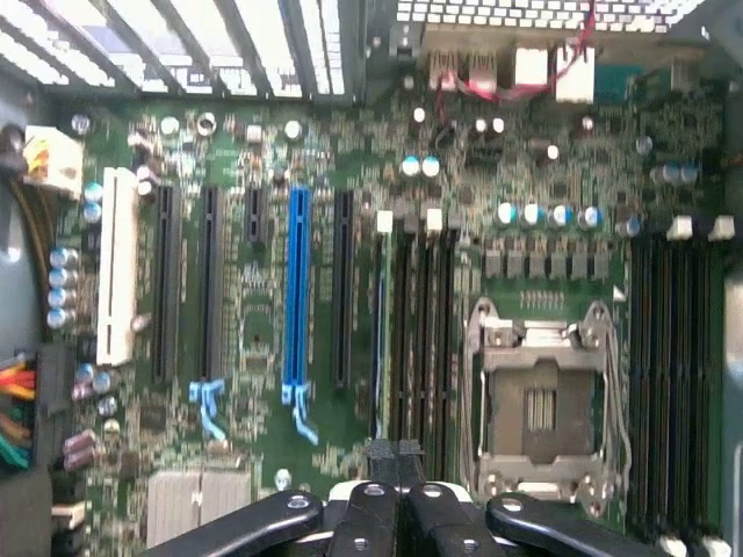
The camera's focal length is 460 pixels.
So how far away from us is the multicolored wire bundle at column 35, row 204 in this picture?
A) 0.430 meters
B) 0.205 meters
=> B
